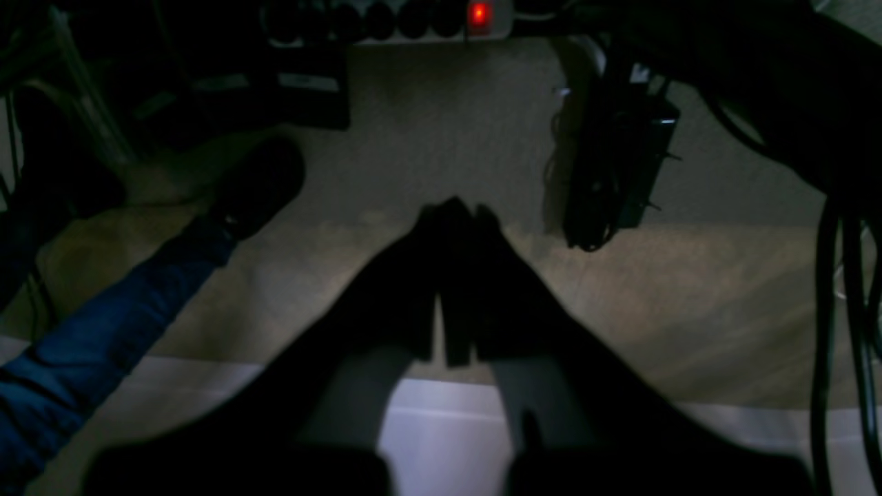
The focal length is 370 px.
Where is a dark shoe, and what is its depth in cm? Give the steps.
Location: (258, 182)
Edge pixels: (220, 222), (299, 148)
Apparent size = sqrt((299 - 220)^2 + (222 - 148)^2) = 108 px
True size: about 19.0 cm
Distance = focal length * true size / apparent size = 370 * 19.0 / 108 = 65.1 cm
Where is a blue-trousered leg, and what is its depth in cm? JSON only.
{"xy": [104, 331], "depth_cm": 46.4}
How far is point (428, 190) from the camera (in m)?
0.71
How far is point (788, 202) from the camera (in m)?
0.68
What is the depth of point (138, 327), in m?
0.49
